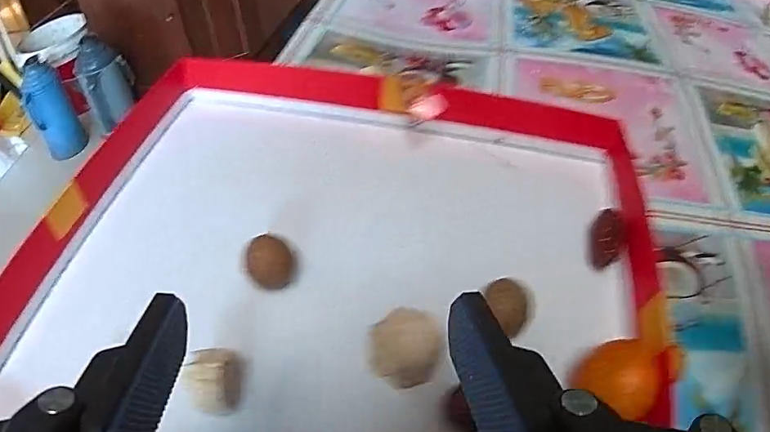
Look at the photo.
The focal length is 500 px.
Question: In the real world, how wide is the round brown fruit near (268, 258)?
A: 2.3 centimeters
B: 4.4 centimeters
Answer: A

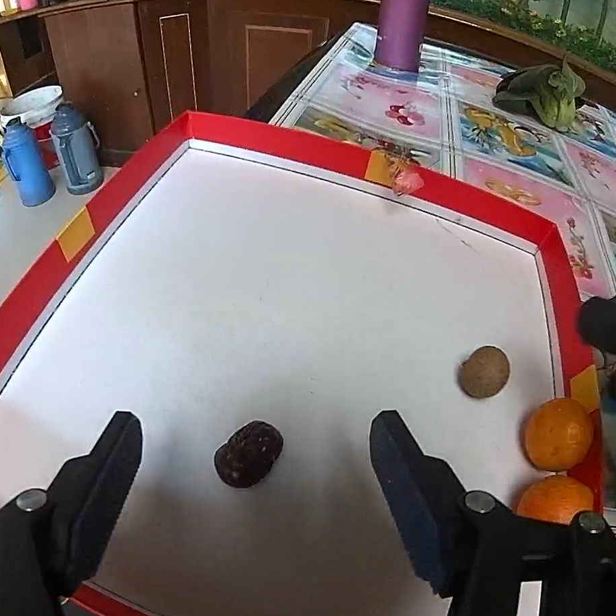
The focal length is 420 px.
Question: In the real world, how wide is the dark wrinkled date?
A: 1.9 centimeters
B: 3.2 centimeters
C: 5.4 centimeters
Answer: A

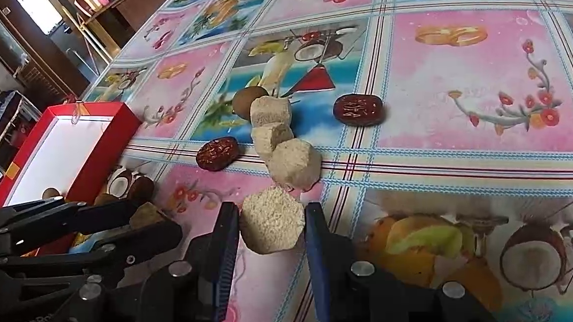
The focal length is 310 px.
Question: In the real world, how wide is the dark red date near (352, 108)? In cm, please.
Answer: 1.7 centimeters

